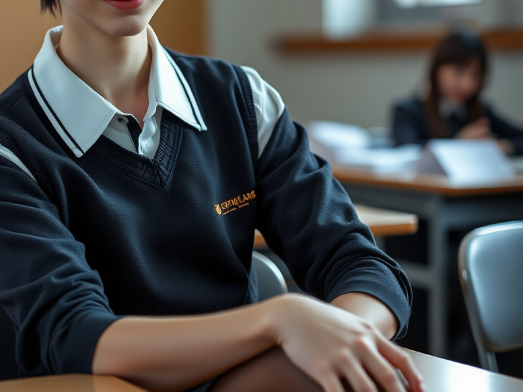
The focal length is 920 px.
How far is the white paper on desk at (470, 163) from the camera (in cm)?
285.4
